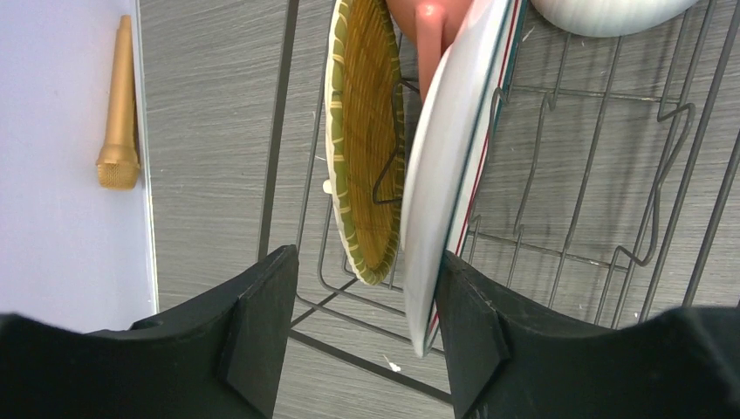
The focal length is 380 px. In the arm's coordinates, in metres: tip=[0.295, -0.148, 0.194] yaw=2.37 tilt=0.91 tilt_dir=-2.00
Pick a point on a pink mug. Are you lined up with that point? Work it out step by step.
Pink mug: pixel (430, 19)
Going straight down, the gripper lands at: (449, 225)
Offset right in the picture ≈ 0.013 m (measured in the arm's xy plane; from this camera angle, the point appears left of the landing spot)
Offset up in the picture ≈ 0.114 m
Picture right, in the arm's axes = (cos(yaw), sin(yaw)) = (cos(2.37), sin(2.37)) = (-0.717, 0.697)
Picture up, in the arm's axes = (-sin(yaw), cos(yaw)) = (-0.697, -0.717)
Move = offset right × picture right + offset up × picture up = 0.013 × (-0.717, 0.697) + 0.114 × (-0.697, -0.717) = (-0.089, -0.073) m
New position = tip + move = (0.295, -0.148) + (-0.089, -0.073) = (0.206, -0.221) m
Length of the move = √((-0.089)² + (-0.073)²) = 0.115 m
Lined up (within 0.02 m)? 0.115 ≥ 0.02, so no
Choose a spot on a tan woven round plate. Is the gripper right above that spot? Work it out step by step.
Tan woven round plate: pixel (363, 69)
Going straight down, the gripper lands at: (449, 225)
Offset right in the picture ≈ -0.014 m
Offset up in the picture ≈ 0.085 m
Picture right, in the arm's axes = (cos(yaw), sin(yaw)) = (cos(2.37), sin(2.37)) = (-0.717, 0.697)
Picture up, in the arm's axes = (-sin(yaw), cos(yaw)) = (-0.697, -0.717)
Move = offset right × picture right + offset up × picture up = -0.014 × (-0.717, 0.697) + 0.085 × (-0.697, -0.717) = (-0.049, -0.071) m
New position = tip + move = (0.295, -0.148) + (-0.049, -0.071) = (0.246, -0.219) m
Length of the move = √((-0.049)² + (-0.071)²) = 0.086 m
Lined up (within 0.02 m)? 0.086 ≥ 0.02, so no
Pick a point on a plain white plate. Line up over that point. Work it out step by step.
Plain white plate: pixel (484, 30)
Going straight down, the gripper lands at: (449, 225)
Offset right in the picture ≈ 0.048 m
Offset up in the picture ≈ 0.071 m
Picture right, in the arm's axes = (cos(yaw), sin(yaw)) = (cos(2.37), sin(2.37)) = (-0.717, 0.697)
Picture up, in the arm's axes = (-sin(yaw), cos(yaw)) = (-0.697, -0.717)
Move = offset right × picture right + offset up × picture up = 0.048 × (-0.717, 0.697) + 0.071 × (-0.697, -0.717) = (-0.084, -0.017) m
New position = tip + move = (0.295, -0.148) + (-0.084, -0.017) = (0.211, -0.165) m
Length of the move = √((-0.084)² + (-0.017)²) = 0.086 m
Lined up before moving (within 0.02 m)? 0.086 ≥ 0.02, so no
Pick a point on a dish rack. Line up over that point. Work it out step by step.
Dish rack: pixel (681, 113)
Going straight down, the gripper lands at: (449, 225)
Offset right in the picture ≈ 0.154 m
Offset up in the picture ≈ 0.078 m
Picture right, in the arm's axes = (cos(yaw), sin(yaw)) = (cos(2.37), sin(2.37)) = (-0.717, 0.697)
Picture up, in the arm's axes = (-sin(yaw), cos(yaw)) = (-0.697, -0.717)
Move = offset right × picture right + offset up × picture up = 0.154 × (-0.717, 0.697) + 0.078 × (-0.697, -0.717) = (-0.165, 0.051) m
New position = tip + move = (0.295, -0.148) + (-0.165, 0.051) = (0.130, -0.097) m
Length of the move = √((-0.165)² + 0.051²) = 0.173 m
Lined up before moving (within 0.02 m)? 0.173 ≥ 0.02, so no
